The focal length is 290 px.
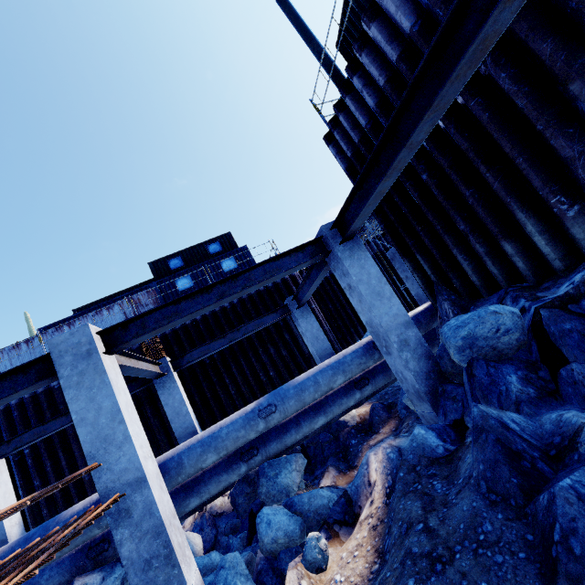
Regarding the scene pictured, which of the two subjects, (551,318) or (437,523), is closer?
(437,523)

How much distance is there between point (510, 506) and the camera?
8.00 feet

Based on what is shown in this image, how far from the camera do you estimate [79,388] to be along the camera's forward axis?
14.2 feet

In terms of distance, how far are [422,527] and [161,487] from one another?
368 centimetres

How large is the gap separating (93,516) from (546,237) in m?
7.46

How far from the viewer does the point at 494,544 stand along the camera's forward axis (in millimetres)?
2275

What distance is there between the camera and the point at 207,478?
6426 millimetres

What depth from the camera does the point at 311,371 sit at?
23.3 feet

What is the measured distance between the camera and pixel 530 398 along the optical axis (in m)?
3.37

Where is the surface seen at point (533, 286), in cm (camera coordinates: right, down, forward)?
(417, -10, 506)

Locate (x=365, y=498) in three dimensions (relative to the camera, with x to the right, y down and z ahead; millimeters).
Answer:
(1228, 3482, 4941)

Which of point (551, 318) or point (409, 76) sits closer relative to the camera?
point (551, 318)

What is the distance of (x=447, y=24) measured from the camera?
2.58m

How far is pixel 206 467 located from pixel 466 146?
26.2 feet

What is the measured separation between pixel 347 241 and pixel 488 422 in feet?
12.6

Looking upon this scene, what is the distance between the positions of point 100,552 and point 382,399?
7.63 m

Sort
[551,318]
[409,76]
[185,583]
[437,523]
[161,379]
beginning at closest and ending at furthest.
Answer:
[437,523], [551,318], [185,583], [409,76], [161,379]

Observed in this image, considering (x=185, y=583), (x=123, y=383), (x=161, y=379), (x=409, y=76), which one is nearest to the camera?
(x=185, y=583)

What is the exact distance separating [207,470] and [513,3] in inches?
328

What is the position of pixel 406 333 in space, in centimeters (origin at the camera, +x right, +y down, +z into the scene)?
(212, 76, 545)

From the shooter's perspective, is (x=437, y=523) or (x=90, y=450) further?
(x=90, y=450)

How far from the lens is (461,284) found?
6.54 m

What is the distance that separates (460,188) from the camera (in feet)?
18.2
